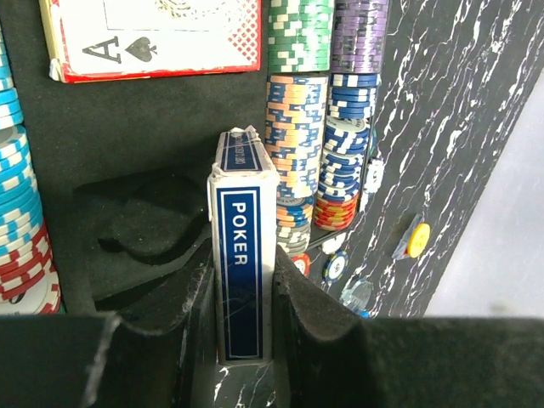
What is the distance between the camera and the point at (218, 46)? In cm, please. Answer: about 15.7 centimetres
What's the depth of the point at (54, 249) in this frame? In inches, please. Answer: about 5.7 inches
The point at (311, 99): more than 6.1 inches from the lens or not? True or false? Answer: true
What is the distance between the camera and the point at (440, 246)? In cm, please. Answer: about 64.4 centimetres
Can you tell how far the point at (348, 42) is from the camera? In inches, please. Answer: about 8.5 inches
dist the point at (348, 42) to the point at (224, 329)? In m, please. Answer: about 0.175 metres
